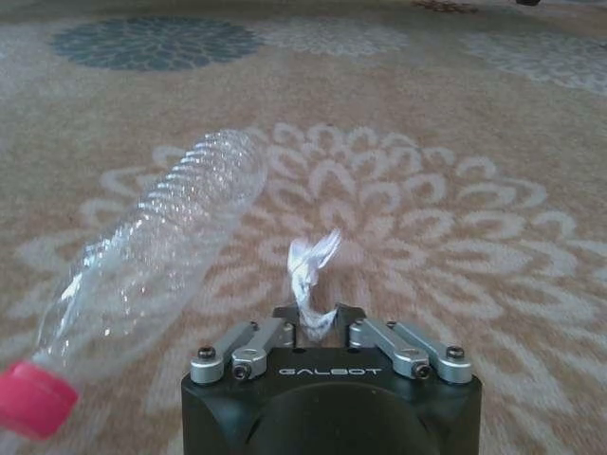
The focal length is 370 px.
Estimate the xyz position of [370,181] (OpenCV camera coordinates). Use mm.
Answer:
(67, -45, 348)

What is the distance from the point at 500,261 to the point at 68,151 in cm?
40.0

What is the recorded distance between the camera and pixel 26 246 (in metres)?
0.26

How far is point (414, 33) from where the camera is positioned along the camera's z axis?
0.81m

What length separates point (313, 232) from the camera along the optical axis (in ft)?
0.94

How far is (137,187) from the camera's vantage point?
32.2 centimetres

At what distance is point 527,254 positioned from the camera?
28.2 centimetres

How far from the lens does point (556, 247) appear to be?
289mm

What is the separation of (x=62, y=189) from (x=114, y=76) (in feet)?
0.94

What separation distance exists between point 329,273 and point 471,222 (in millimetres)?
138

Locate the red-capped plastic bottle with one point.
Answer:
(153, 261)

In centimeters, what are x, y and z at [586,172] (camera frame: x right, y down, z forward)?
(29.8, -5.9, 38.2)

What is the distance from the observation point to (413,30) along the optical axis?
0.83 metres

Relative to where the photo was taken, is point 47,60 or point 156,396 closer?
point 156,396

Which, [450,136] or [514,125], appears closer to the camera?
[450,136]

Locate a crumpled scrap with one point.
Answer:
(312, 270)

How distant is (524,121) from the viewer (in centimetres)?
47.3

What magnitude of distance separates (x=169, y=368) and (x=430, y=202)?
0.807 feet

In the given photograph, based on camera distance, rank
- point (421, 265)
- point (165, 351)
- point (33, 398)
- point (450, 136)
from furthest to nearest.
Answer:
1. point (450, 136)
2. point (421, 265)
3. point (165, 351)
4. point (33, 398)
